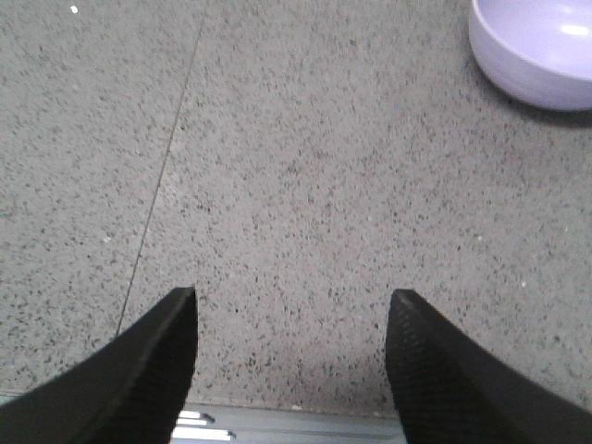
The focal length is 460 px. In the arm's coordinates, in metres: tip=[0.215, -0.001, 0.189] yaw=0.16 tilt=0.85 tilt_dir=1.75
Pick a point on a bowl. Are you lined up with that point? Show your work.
Bowl: at (531, 45)
Where the gripper would land if lowered straight down: (293, 386)
Offset right in the picture ≈ 0.177 m
Offset up in the picture ≈ 0.245 m
Picture right, in the arm's axes = (cos(yaw), sin(yaw)) = (cos(0.16), sin(0.16)) = (0.987, 0.159)
Picture up, in the arm's axes = (-sin(yaw), cos(yaw)) = (-0.159, 0.987)
Move = offset right × picture right + offset up × picture up = 0.177 × (0.987, 0.159) + 0.245 × (-0.159, 0.987) = (0.136, 0.270) m
Target = tip + move = (0.215, -0.001) + (0.136, 0.270) = (0.351, 0.269) m
Distance to move = √(0.136² + 0.270²) = 0.302 m
Lined up (within 0.02 m)? 0.302 ≥ 0.02, so no
